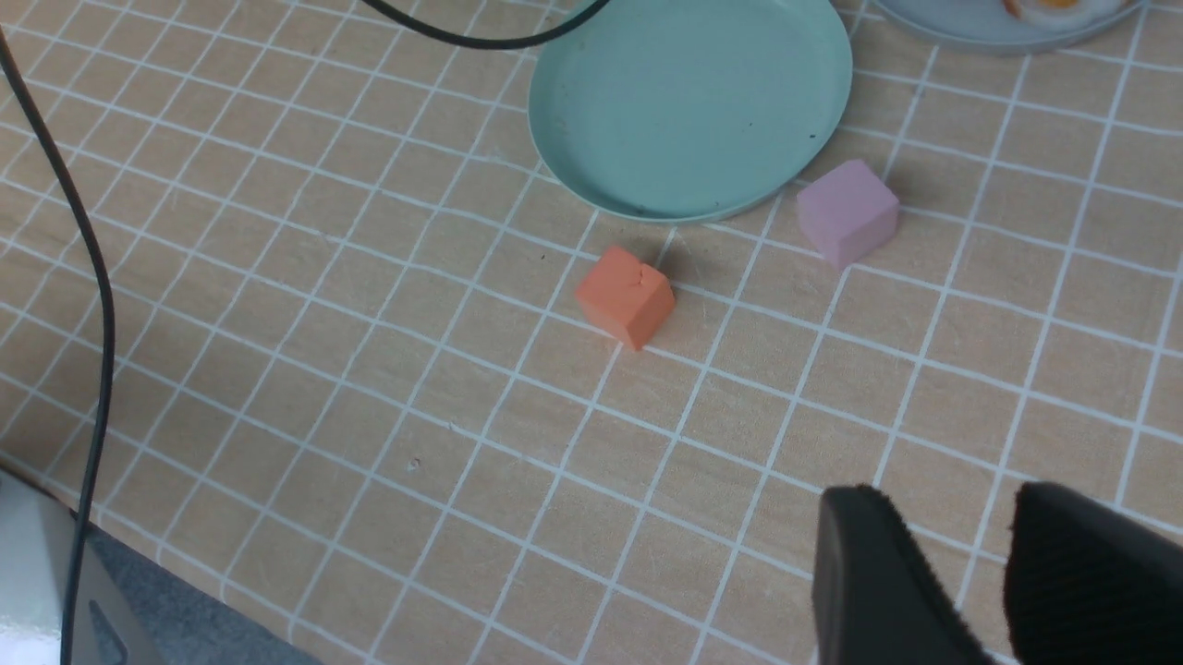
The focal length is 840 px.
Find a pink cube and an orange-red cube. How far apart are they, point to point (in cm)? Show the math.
Pink cube: pixel (847, 206), depth ≈ 41.6 cm
Orange-red cube: pixel (622, 294), depth ≈ 42.8 cm
Gap across the image ≈ 11.9 cm
Depth gap = 42.8 − 41.6 = 1.2 cm
Total distance = √(gap across the image² + depth gap²) = √(11.9² + 1.2²) = 12.0 cm
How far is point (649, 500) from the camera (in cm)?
41.9
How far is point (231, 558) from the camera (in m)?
0.46
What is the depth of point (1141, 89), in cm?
44.3
